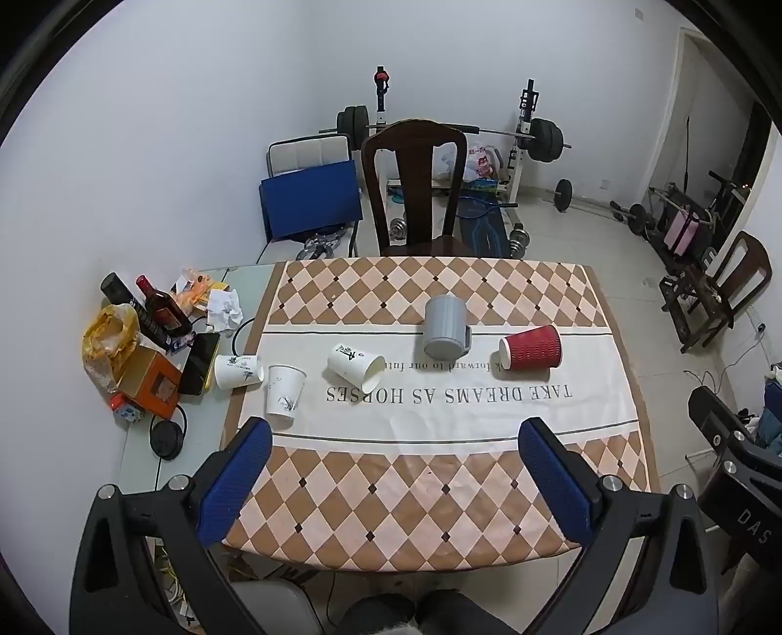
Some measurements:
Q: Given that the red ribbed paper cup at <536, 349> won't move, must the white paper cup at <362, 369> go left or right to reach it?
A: right
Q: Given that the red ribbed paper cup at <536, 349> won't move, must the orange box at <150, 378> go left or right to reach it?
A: right
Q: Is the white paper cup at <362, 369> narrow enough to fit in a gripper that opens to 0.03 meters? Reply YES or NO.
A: NO
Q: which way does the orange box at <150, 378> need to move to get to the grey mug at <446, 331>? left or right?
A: right
